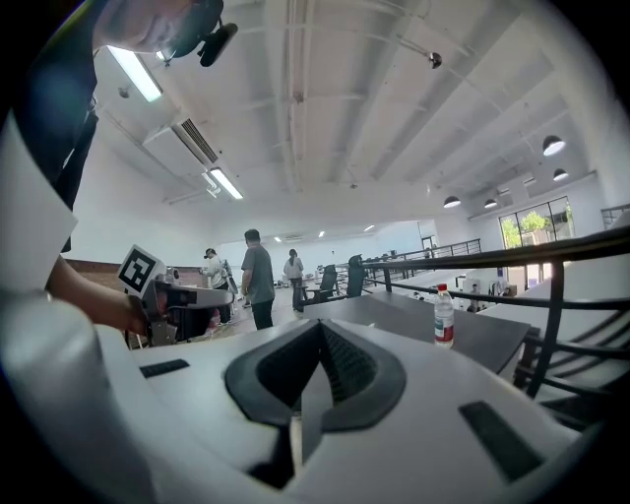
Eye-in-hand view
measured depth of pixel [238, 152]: 2.45m.
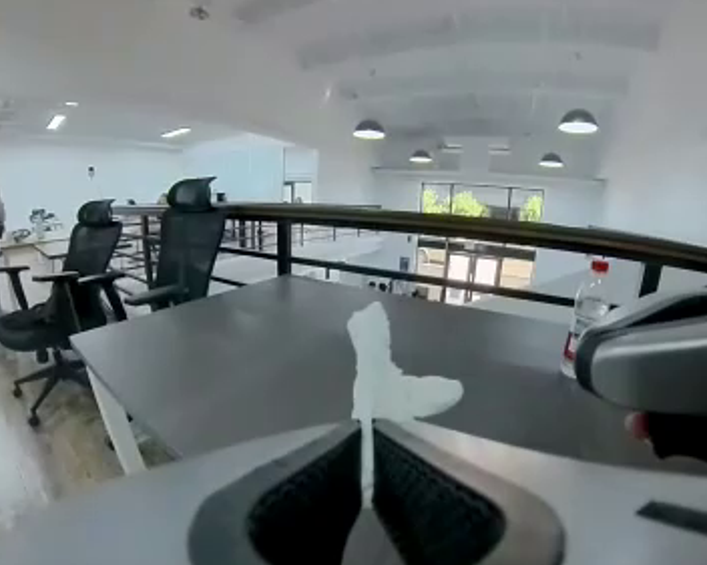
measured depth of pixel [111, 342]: 0.56m.
